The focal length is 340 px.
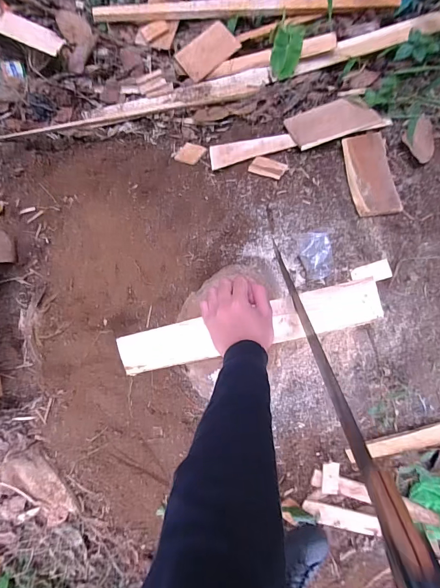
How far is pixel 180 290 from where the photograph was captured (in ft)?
2.37

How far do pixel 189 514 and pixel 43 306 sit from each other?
64.8 centimetres

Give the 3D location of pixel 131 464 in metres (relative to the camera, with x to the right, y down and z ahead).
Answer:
(-0.212, 0.407, 0.820)

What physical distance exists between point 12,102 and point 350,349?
3.427 feet

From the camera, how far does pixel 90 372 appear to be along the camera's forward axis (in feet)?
2.59

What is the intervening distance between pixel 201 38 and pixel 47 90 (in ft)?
1.44

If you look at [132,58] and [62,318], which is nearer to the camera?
[62,318]

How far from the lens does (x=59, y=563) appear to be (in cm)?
88.2

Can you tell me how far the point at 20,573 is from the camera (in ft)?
2.83

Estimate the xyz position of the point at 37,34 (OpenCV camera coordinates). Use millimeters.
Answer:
(-461, -654, 866)

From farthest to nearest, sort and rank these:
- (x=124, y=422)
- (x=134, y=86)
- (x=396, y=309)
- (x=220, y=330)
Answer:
(x=134, y=86) → (x=124, y=422) → (x=396, y=309) → (x=220, y=330)

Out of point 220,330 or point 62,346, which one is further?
point 62,346

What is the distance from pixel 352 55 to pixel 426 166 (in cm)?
38.6

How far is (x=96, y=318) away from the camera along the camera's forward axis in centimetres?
77.3

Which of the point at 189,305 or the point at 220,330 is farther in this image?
the point at 189,305

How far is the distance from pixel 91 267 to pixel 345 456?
716 millimetres

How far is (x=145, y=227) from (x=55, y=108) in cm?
48.5

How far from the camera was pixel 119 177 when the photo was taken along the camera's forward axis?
0.77 m

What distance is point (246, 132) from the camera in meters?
0.81

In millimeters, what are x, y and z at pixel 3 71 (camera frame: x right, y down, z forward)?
(-577, -592, 911)

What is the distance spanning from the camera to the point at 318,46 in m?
0.84

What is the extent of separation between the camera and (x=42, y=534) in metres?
0.86

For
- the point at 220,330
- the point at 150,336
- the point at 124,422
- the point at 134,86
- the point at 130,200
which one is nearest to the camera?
the point at 220,330
